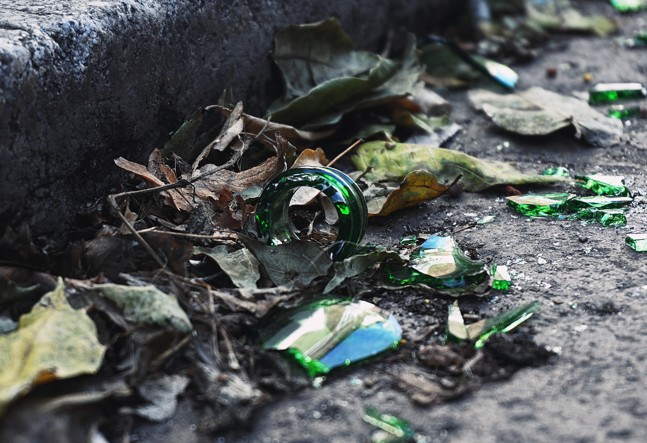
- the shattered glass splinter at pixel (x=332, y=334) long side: 0.03 m.
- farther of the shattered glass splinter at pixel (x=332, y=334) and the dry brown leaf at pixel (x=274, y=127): The dry brown leaf.
